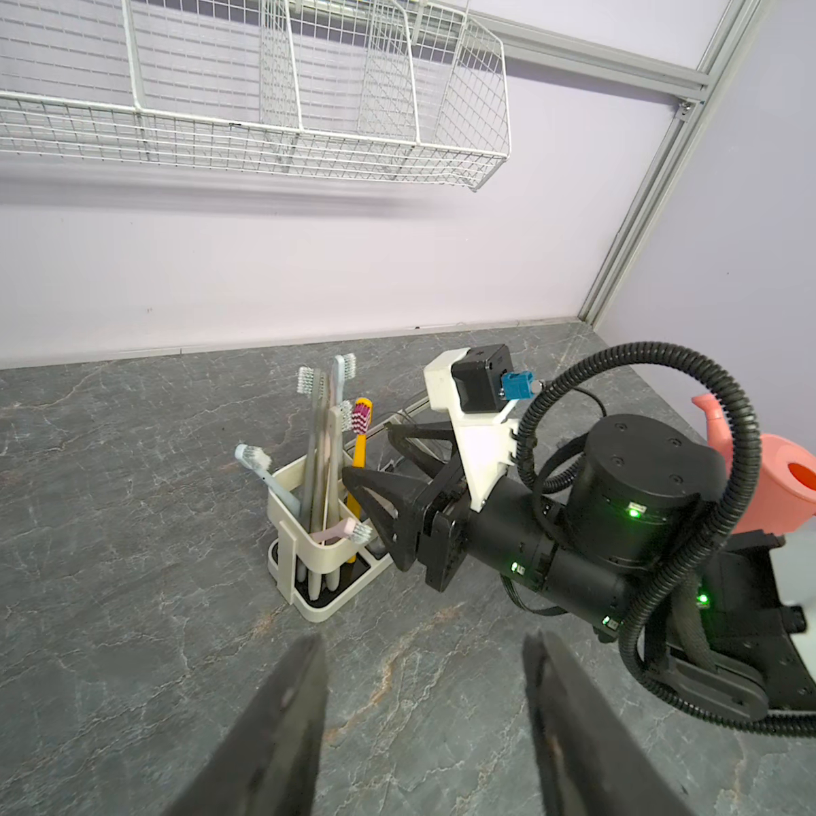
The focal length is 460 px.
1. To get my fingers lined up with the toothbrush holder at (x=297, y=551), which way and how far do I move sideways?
Something like 9.3 centimeters left.
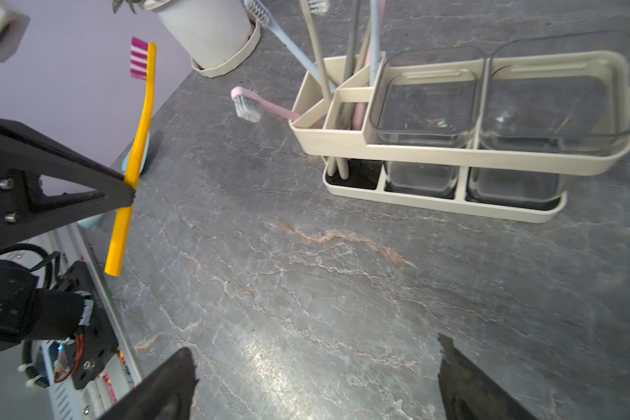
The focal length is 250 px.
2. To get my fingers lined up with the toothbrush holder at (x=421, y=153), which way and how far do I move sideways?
Something like 8.1 centimeters right.
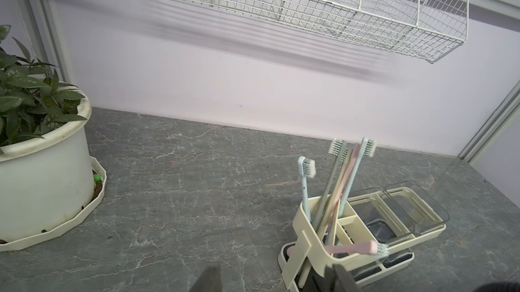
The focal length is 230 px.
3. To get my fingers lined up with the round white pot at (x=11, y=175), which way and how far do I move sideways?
Something like 25.9 centimeters left.
